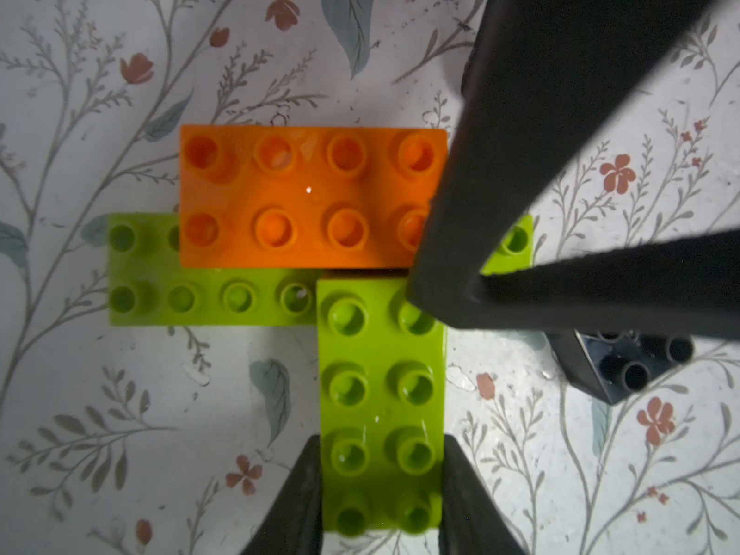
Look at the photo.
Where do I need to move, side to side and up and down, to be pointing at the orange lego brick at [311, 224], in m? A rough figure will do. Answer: left: 0.02 m, up: 0.07 m
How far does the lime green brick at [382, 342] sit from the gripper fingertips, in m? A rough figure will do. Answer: about 0.04 m
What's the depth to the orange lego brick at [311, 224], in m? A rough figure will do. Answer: about 0.07 m
